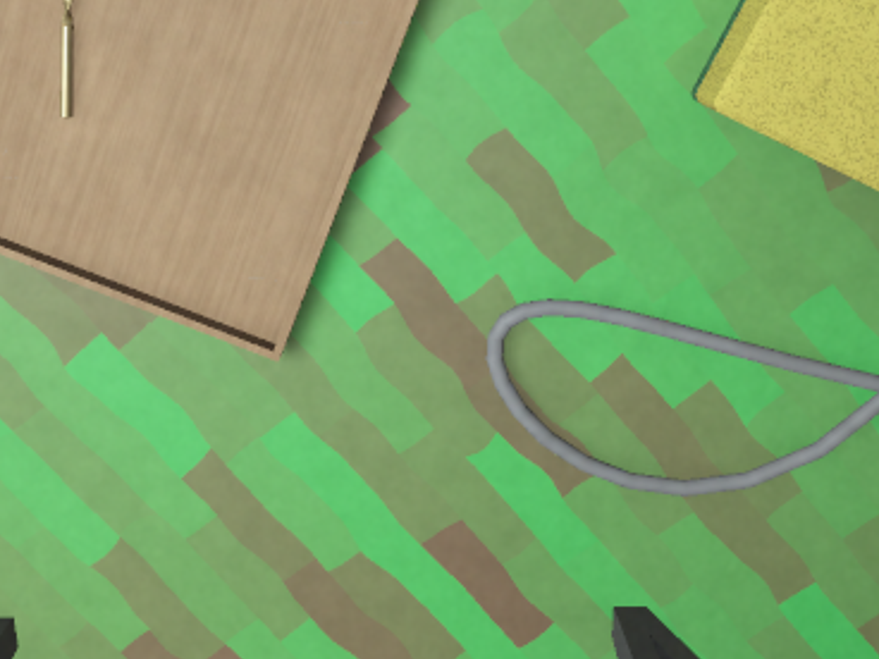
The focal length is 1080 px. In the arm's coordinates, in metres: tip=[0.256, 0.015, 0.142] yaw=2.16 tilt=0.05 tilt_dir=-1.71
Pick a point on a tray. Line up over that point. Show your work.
Tray: at (180, 41)
Going straight down, the gripper lands at: (401, 233)
Gap right in the image: about -0.066 m
Gap up in the image: about 0.060 m
Image right, in the arm's axes = (cos(yaw), sin(yaw)) = (cos(2.16), sin(2.16)) = (-0.556, 0.831)
Image up, in the arm's axes = (-sin(yaw), cos(yaw)) = (-0.831, -0.556)
Move = gap right * image right + gap up * image up = -0.066 * (-0.556, 0.831) + 0.060 * (-0.831, -0.556) = (-0.013, -0.088) m
New position = tip + move = (0.256, 0.015) + (-0.013, -0.088) = (0.243, -0.073) m
Distance to move = sqrt((-0.013)^2 + (-0.088)^2) = 0.089 m
Already lined up (within 0.02 m)? 0.089 >= 0.02, so no
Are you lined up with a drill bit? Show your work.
Drill bit: at (68, 17)
Going straight down, the gripper lands at: (401, 233)
Gap right in the image: about -0.098 m
Gap up in the image: about 0.067 m
Image right, in the arm's axes = (cos(yaw), sin(yaw)) = (cos(2.16), sin(2.16)) = (-0.556, 0.831)
Image up, in the arm's axes = (-sin(yaw), cos(yaw)) = (-0.831, -0.556)
Move = gap right * image right + gap up * image up = -0.098 * (-0.556, 0.831) + 0.067 * (-0.831, -0.556) = (-0.001, -0.119) m
New position = tip + move = (0.256, 0.015) + (-0.001, -0.119) = (0.255, -0.104) m
Distance to move = sqrt((-0.001)^2 + (-0.119)^2) = 0.119 m
Lined up (within 0.02 m)? 0.119 >= 0.02, so no
